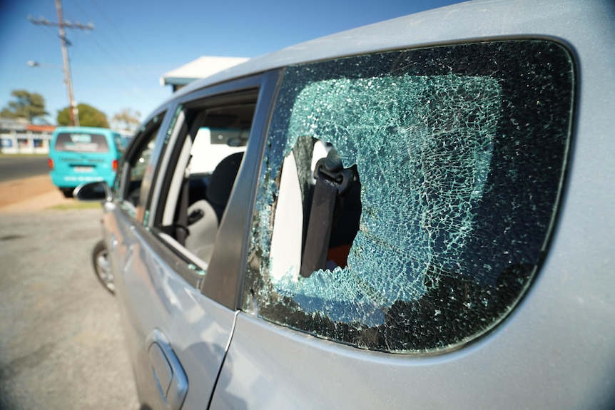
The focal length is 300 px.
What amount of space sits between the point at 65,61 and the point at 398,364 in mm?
32795

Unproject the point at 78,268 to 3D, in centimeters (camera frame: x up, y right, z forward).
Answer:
(-91, -329, 436)

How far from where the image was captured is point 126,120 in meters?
65.8

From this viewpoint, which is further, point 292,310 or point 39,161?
point 39,161

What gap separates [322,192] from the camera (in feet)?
3.06

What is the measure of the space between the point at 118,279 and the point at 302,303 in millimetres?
1684

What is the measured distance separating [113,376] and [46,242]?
15.0ft

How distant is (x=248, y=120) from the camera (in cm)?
255

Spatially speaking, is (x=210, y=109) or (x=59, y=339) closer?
(x=210, y=109)

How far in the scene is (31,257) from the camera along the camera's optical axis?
471cm

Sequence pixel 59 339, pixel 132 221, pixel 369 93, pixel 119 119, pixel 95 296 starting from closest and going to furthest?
pixel 369 93 < pixel 132 221 < pixel 59 339 < pixel 95 296 < pixel 119 119

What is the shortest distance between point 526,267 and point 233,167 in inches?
64.6

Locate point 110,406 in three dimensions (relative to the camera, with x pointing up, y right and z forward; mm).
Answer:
(-1384, -1352, 2082)

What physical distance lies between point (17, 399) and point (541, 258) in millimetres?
3169

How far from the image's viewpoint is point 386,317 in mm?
624

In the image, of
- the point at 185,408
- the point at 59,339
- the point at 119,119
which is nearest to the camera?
the point at 185,408

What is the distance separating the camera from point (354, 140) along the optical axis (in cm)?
76

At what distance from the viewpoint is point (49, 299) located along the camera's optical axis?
11.5ft

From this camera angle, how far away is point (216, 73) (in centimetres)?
144

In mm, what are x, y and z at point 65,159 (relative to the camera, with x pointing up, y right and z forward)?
(1325, -7029, 8781)

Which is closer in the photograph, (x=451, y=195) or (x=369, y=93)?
(x=451, y=195)

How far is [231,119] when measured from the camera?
2486 millimetres

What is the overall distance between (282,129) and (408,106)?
1.25 feet
